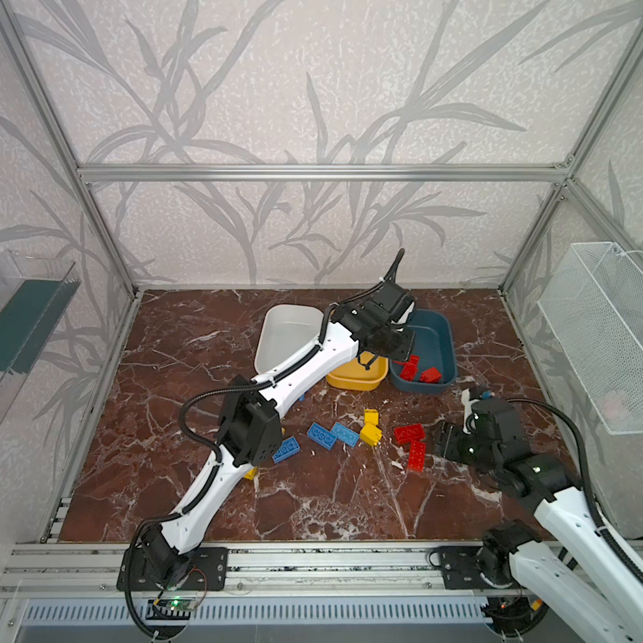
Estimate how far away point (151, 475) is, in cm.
86.9
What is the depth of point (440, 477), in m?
0.866
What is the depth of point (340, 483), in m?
0.858
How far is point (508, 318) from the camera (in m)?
1.177
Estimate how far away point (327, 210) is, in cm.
106.9
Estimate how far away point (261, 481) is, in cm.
86.0
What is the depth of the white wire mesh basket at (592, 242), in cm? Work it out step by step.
Actual size ≈ 9.6 cm
Endpoints: (568, 242), (615, 241)
Size in pixels = √((615 − 568)² + (242 − 241)²) = 47 px
Focal length ≈ 390 px
Distance from the camera = focal length × actual size ÷ size in pixels = 390 × 9.6 ÷ 47 = 79.7 cm
